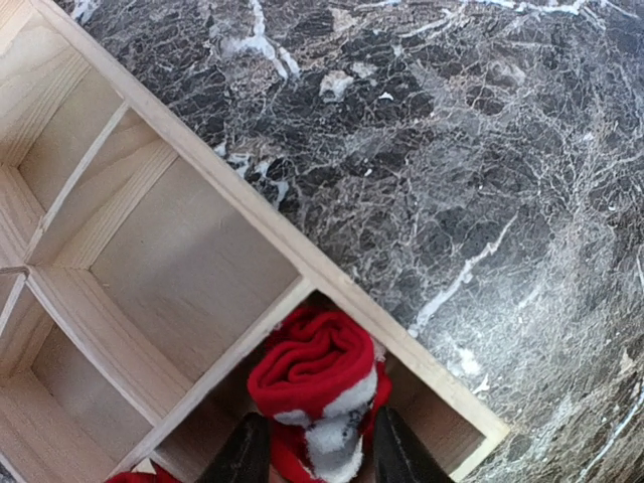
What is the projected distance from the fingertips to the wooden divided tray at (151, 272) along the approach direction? 0.055 metres
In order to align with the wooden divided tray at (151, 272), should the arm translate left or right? left
